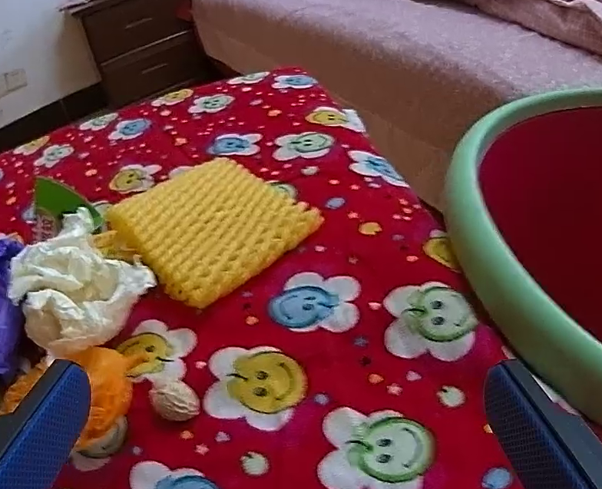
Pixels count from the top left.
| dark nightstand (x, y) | 140,40 |
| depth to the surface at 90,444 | 16 cm |
